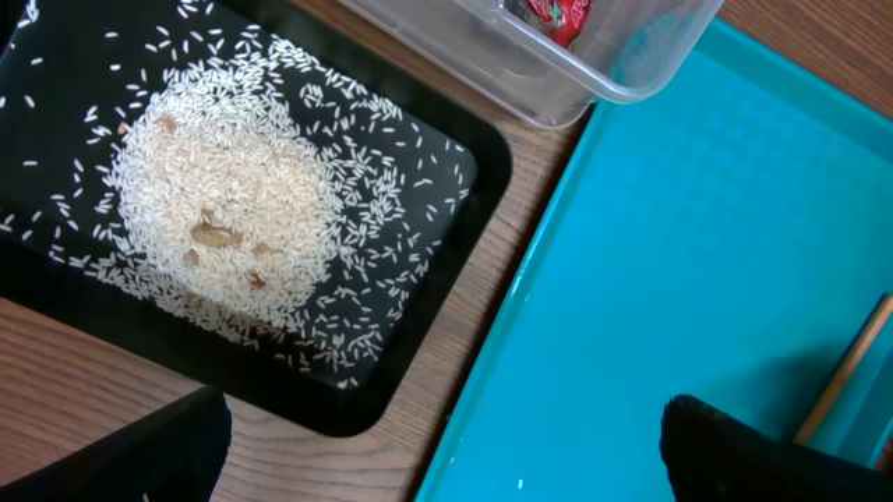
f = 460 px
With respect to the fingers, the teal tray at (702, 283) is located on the right.
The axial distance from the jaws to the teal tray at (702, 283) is 19 cm.
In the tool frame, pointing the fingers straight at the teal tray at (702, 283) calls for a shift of 17 cm to the right and 8 cm down.
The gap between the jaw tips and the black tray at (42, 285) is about 25 cm.
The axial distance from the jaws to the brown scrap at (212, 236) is 16 cm.
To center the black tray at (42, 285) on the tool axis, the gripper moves 21 cm to the left and 5 cm down.
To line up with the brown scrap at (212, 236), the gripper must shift left.
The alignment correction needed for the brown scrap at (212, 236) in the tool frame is 13 cm to the left and 3 cm down.
